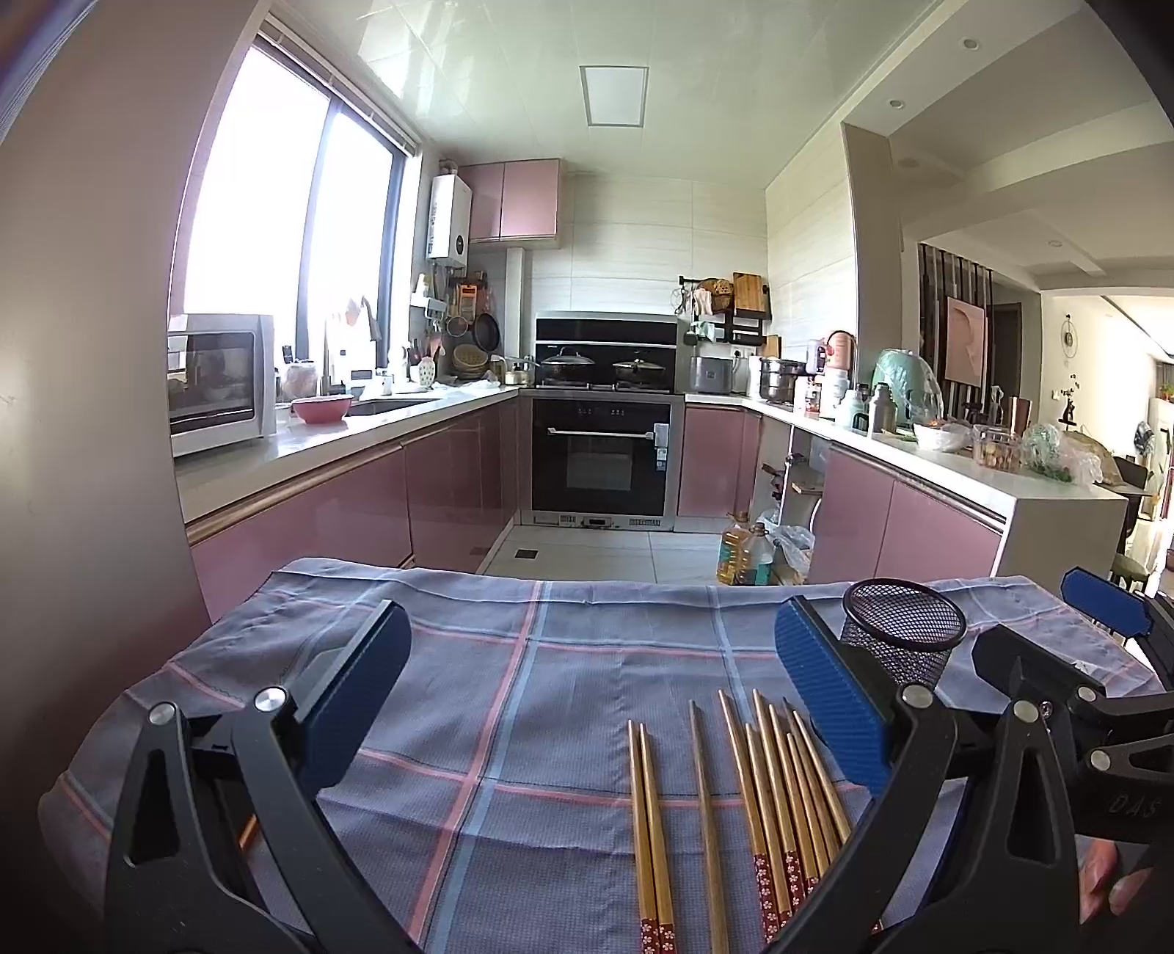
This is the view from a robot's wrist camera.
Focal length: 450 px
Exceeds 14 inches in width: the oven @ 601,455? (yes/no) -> yes
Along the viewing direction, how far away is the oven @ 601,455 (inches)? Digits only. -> 97.8
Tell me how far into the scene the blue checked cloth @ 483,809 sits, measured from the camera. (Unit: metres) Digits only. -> 0.185
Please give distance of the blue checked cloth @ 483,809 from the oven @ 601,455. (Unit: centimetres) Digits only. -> 231.8
